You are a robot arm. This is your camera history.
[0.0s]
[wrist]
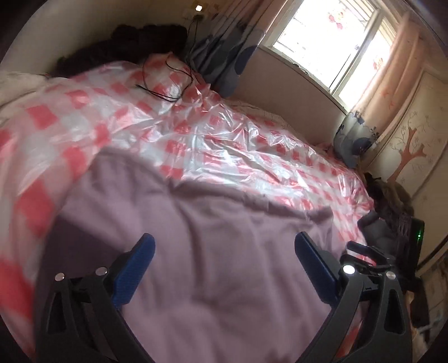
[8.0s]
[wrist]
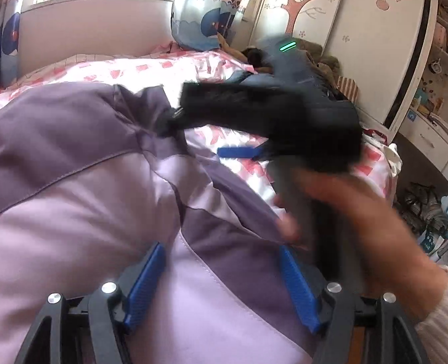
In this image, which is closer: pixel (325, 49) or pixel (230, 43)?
Going with pixel (325, 49).

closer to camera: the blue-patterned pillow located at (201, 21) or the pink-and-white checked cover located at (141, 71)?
That's the pink-and-white checked cover.

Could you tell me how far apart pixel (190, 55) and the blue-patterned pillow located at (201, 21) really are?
About 32 cm.

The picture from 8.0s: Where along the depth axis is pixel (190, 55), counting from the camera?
Around 94 cm.

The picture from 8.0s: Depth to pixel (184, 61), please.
It's 84 cm away.

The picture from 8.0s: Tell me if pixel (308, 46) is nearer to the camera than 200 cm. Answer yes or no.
yes

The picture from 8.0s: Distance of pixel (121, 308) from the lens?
Estimated at 6 cm.

